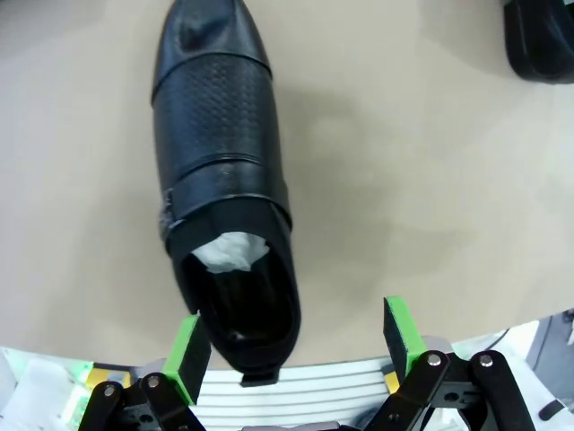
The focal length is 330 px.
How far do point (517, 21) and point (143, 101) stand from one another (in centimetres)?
33.1

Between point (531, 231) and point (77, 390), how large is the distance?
70.1cm

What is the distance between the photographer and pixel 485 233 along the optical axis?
0.280 metres

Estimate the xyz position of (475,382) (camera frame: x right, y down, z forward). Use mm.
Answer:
(58, 50, 80)

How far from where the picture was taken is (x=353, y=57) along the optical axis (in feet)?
0.746

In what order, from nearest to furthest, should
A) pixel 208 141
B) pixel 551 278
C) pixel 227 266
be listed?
pixel 208 141
pixel 227 266
pixel 551 278

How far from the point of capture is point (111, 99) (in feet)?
0.722

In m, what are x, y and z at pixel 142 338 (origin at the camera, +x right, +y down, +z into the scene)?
(-0.142, 0.115, 0.282)

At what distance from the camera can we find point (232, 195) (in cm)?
16.2

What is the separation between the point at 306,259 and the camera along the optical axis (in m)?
0.271

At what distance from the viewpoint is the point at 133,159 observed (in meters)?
0.236

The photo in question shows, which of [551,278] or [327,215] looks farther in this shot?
[551,278]

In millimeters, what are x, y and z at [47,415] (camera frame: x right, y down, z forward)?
(-383, 310, 346)

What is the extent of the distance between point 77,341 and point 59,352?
0.129 feet

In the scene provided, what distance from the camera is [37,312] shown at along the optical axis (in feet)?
0.872

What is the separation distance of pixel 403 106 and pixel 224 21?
0.496 feet

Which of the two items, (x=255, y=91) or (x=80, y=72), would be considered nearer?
(x=255, y=91)

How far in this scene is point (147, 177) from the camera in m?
0.241

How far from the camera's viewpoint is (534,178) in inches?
10.55

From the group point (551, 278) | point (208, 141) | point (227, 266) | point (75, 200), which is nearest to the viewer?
point (208, 141)

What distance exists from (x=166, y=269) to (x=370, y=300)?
185 millimetres

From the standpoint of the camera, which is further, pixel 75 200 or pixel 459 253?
pixel 459 253

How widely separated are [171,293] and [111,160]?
125mm
